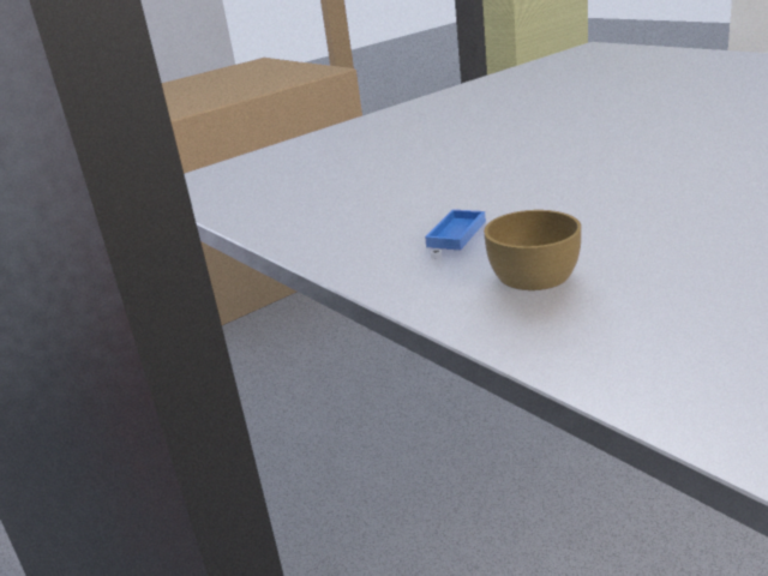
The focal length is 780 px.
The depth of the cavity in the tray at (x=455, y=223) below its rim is 1.1 cm.
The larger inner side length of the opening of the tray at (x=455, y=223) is 8.2 cm.
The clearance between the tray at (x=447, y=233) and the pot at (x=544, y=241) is 6.3 cm.
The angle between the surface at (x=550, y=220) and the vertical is 2°.
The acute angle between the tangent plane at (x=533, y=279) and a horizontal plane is 72°.
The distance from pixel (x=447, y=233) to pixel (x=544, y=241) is 14.0 cm.
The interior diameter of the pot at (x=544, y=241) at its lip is 9.4 cm.
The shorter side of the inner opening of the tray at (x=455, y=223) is 3.8 cm.
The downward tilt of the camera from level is 27°.
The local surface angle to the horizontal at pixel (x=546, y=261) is 86°.
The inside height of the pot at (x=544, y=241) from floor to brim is 4.9 cm.
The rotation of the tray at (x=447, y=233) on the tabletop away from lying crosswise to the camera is 64°.
